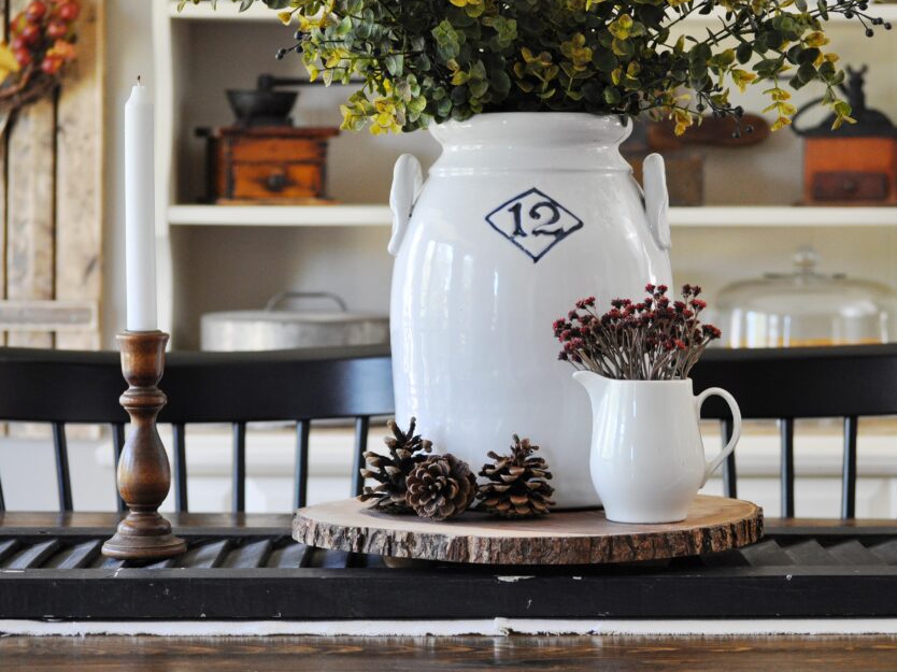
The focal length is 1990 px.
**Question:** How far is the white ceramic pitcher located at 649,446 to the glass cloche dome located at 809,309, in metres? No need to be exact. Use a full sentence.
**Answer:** The real-world distance between the white ceramic pitcher located at 649,446 and the glass cloche dome located at 809,309 is approximately 2.0 metres.

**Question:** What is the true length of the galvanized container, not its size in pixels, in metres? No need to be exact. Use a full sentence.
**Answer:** Based on the photo, the length of the galvanized container is estimated at 0.3 metres.

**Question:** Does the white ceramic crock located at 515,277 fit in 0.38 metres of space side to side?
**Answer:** yes

